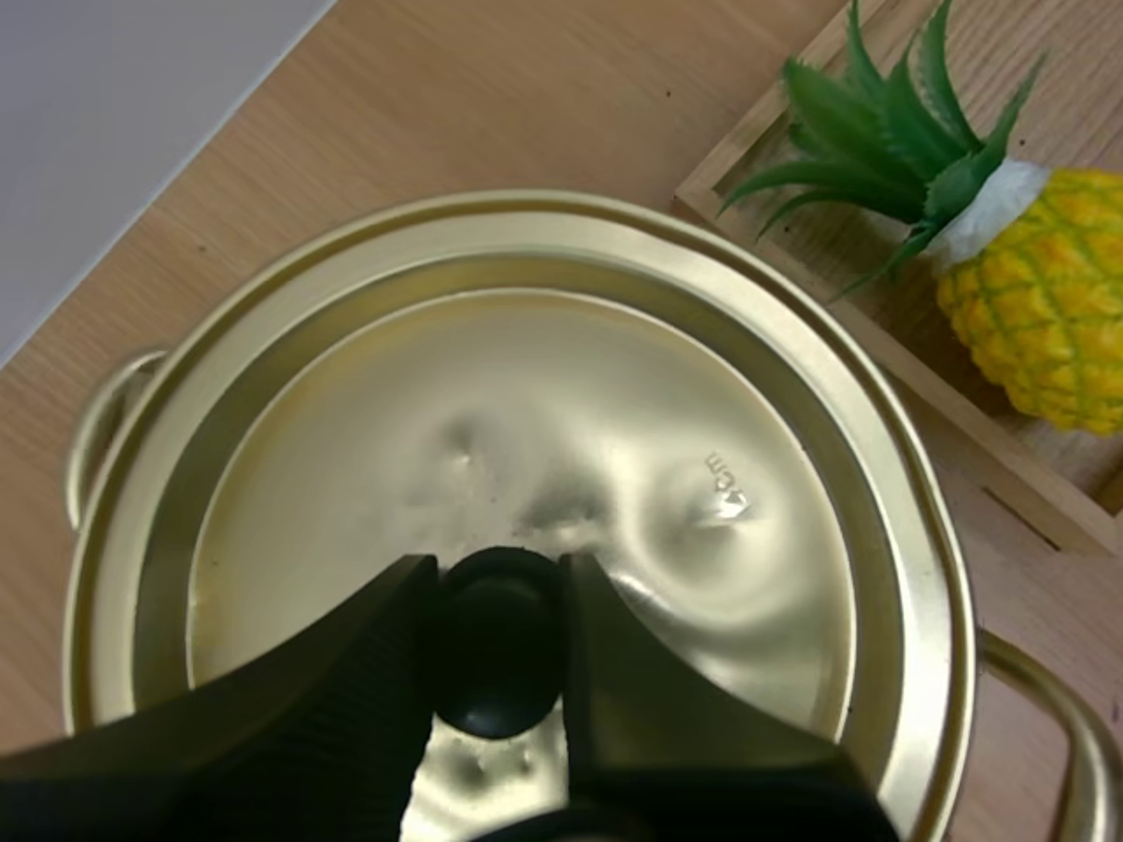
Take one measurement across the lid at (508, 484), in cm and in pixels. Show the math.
True size ≈ 16.8 cm
Edge pixels: (122, 434), (952, 543)
Size in the image = sqrt((952 - 122)^2 + (543 - 434)^2) = 837 px
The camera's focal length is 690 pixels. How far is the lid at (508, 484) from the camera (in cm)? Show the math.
Depth = focal length * true size / size in the image = 690 * 16.8 / 837 = 13.8 cm
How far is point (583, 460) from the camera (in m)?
0.14
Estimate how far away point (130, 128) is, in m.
0.25
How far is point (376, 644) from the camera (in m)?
0.09
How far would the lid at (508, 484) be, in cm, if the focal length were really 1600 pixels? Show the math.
Depth = focal length * true size / size in the image = 1600 * 16.8 / 837 = 32.1 cm
